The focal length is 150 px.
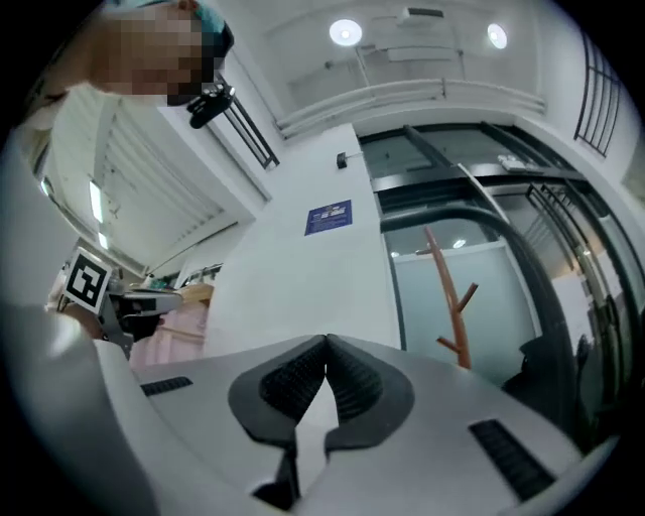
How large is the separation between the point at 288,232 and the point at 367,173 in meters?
0.73

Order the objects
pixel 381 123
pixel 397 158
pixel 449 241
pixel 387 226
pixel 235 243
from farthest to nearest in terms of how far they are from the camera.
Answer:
pixel 381 123 > pixel 397 158 > pixel 235 243 > pixel 449 241 > pixel 387 226

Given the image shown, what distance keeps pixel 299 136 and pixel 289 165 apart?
4.618ft

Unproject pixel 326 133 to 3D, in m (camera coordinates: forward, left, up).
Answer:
(2.208, 0.013, 2.206)

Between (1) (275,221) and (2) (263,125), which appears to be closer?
(1) (275,221)

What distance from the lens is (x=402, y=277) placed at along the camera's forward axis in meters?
0.93

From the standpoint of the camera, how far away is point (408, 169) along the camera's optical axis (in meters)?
1.68

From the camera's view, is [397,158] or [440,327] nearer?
[440,327]

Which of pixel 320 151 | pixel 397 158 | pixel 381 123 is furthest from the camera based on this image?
pixel 381 123

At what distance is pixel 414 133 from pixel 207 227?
131.87 inches

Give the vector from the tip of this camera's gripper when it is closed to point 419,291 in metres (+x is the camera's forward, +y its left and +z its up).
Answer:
(0.738, -0.578, -0.141)

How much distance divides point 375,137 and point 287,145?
1.74m

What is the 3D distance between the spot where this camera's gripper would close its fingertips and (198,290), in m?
0.44

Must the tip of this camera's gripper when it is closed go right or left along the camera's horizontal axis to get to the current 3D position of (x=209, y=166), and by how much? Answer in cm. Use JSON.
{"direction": "left", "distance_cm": 89.0}

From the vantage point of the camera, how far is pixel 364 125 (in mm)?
2194

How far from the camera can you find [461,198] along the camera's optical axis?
3.694 ft

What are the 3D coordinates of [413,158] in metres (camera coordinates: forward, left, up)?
(1.789, -1.254, 1.466)

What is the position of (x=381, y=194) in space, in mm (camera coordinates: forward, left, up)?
(1268, -492, 597)

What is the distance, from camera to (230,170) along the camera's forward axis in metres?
1.08

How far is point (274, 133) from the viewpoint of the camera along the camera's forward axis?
7.533 ft

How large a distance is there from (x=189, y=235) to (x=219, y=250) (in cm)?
122.4

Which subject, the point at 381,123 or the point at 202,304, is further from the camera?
the point at 381,123

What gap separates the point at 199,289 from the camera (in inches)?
14.22

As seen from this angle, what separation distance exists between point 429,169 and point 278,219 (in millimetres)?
1485

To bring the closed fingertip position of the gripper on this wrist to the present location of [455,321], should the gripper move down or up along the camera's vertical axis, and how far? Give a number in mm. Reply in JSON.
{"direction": "down", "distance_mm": 115}

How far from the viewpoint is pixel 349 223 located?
0.82 m

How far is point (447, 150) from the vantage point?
1578 mm
